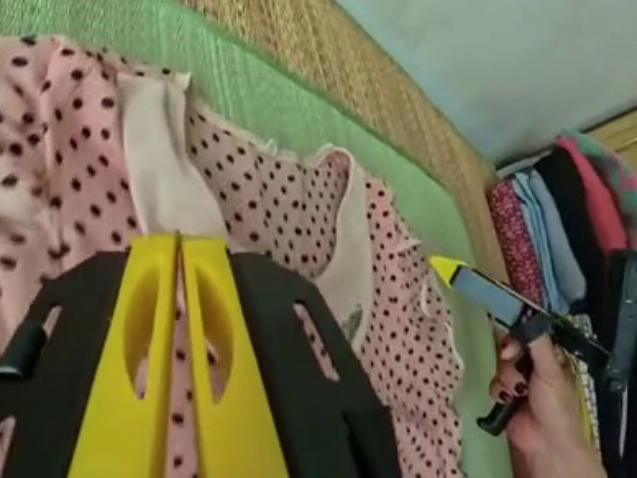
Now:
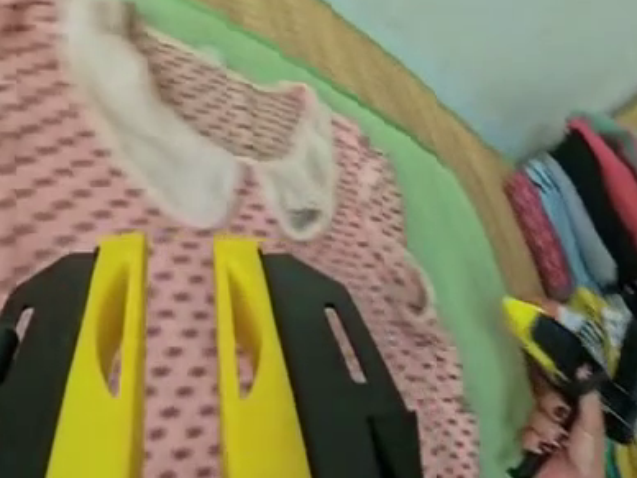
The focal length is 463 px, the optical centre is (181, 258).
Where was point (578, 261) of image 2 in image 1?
[551, 277]
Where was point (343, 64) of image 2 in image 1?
[365, 92]
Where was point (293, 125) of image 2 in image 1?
[335, 205]
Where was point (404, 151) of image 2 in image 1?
[414, 187]
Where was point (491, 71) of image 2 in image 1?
[490, 82]
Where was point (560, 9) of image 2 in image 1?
[568, 31]
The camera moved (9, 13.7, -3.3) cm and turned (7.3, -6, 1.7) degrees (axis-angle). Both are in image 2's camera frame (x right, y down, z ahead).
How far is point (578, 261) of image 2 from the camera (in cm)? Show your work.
Same point in image 1: (551, 277)
Lens distortion: too large to triangulate
Depth ≈ 95.9 cm
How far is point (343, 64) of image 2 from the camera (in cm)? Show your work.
Same point in image 1: (365, 92)
Lens distortion: too large to triangulate
Depth ≈ 72.4 cm
